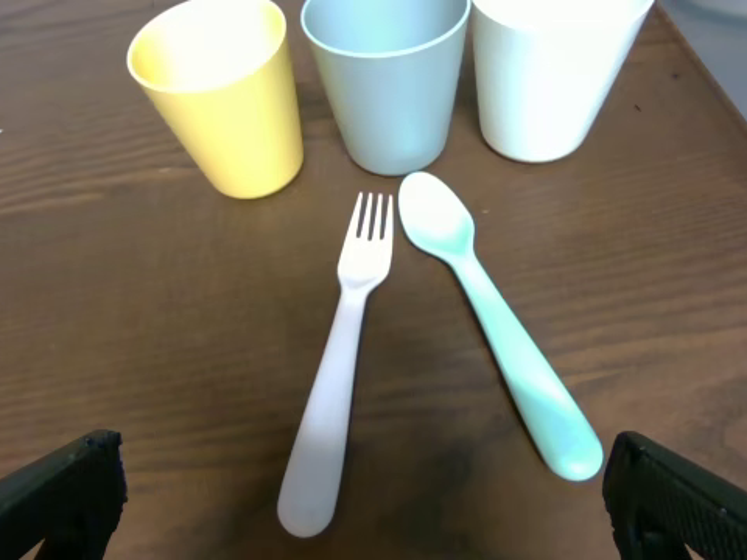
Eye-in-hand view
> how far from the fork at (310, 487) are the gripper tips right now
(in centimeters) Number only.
11.1
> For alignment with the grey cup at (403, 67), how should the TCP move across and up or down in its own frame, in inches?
right: 0.8; up: 2.3
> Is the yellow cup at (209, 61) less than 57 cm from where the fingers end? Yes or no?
Yes.
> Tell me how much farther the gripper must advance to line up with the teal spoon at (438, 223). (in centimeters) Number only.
16.9
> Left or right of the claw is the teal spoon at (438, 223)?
right
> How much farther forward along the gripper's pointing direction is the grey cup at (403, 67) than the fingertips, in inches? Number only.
6.4
